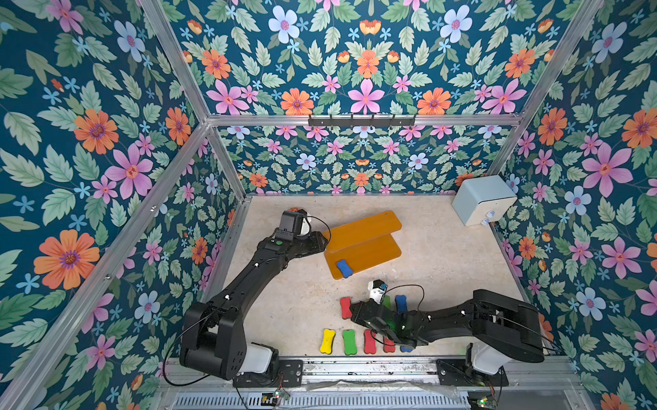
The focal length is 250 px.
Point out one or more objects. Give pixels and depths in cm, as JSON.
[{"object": "yellow eraser upper shelf", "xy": [328, 335], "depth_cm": 81.2}, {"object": "black hook rail", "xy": [331, 122], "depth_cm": 93.6}]
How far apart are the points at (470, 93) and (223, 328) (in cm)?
101.4
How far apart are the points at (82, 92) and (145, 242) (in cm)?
37.9
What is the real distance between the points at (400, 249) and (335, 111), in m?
0.605
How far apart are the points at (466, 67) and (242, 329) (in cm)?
97.7
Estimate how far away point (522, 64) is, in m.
0.821
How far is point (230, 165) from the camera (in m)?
1.115
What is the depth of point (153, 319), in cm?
73.1
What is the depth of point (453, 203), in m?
1.176
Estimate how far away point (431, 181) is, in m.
1.216
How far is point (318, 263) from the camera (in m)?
0.993
